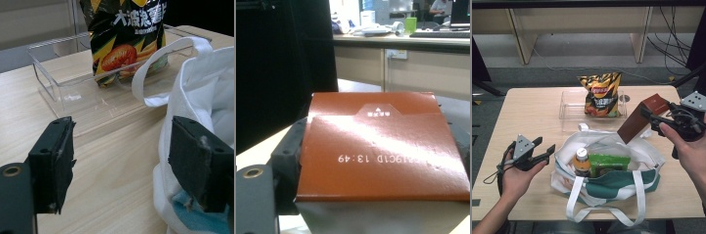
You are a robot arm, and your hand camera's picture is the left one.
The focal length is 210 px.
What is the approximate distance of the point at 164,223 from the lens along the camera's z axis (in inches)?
7.70

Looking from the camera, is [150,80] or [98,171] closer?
[98,171]

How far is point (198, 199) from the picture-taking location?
0.080 m

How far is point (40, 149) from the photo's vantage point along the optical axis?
7.2 centimetres

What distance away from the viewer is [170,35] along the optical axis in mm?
407

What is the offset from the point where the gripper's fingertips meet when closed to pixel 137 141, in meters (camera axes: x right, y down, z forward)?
(0.024, 0.025, 0.164)

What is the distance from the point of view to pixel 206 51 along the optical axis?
181 mm

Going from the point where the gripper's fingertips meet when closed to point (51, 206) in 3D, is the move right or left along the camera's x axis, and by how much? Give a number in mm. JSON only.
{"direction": "left", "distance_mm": 26}

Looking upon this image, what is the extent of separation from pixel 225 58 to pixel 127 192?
16.7 cm

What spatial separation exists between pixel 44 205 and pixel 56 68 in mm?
408

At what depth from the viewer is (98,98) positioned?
1.167 ft

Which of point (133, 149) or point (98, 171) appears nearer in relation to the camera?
point (98, 171)

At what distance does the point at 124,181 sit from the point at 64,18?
1.594 metres

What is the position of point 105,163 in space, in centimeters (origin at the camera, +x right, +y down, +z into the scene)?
(-1.4, 5.5, 25.0)

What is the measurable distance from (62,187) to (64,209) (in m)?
0.147

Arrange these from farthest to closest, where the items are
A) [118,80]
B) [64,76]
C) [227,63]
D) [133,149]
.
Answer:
[64,76] > [118,80] > [133,149] > [227,63]

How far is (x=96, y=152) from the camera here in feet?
0.863

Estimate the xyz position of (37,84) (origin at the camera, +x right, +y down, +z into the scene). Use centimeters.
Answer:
(-15.1, -6.2, 39.5)

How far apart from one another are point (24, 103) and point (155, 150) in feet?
0.734

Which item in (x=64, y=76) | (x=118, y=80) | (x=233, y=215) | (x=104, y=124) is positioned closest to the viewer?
(x=233, y=215)

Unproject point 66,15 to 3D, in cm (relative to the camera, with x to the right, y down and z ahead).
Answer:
(-37.3, -75.5, 154.2)

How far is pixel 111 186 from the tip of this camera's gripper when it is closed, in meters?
0.131

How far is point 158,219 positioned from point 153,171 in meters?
0.052

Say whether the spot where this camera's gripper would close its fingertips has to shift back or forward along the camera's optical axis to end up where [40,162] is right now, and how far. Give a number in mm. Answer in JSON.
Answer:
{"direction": "back", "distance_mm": 45}

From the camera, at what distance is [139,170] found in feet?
0.798

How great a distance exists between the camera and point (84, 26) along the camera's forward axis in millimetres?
1653
